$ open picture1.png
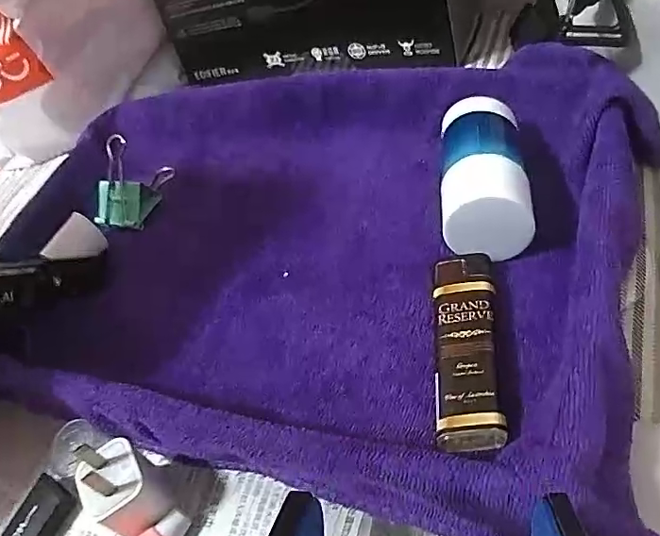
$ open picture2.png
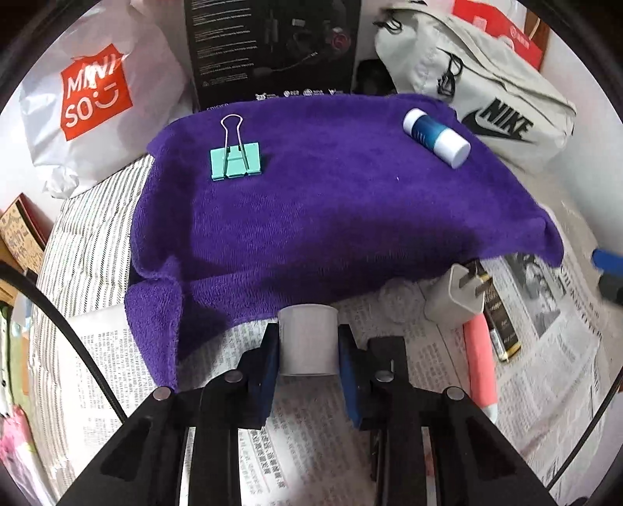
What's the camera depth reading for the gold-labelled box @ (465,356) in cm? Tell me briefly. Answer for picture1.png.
The gold-labelled box @ (465,356) sits 19 centimetres from the camera.
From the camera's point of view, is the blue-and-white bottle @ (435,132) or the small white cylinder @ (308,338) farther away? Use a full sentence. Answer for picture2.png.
Between the small white cylinder @ (308,338) and the blue-and-white bottle @ (435,132), the greater distance from the camera belongs to the blue-and-white bottle.
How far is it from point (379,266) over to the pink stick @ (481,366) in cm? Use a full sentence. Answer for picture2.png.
As the crow flies, point (379,266) to the pink stick @ (481,366) is 9 centimetres.
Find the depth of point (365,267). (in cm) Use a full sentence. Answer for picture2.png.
The estimated depth of point (365,267) from the camera is 11 centimetres.
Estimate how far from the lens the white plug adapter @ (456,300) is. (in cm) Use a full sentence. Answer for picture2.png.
Along the camera's viewing axis, the white plug adapter @ (456,300) is 11 centimetres out.
